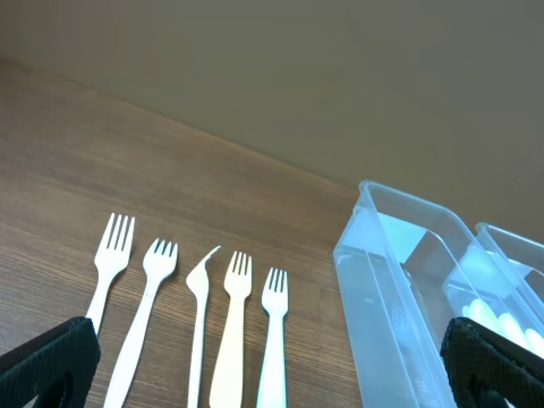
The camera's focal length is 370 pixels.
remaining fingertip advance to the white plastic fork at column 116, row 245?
0.212m
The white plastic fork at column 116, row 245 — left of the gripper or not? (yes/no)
Yes
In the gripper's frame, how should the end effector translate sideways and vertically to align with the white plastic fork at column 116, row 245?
0.143m left; 0.107m down
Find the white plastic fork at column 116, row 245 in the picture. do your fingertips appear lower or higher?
Lower
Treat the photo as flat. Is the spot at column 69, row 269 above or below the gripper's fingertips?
Above
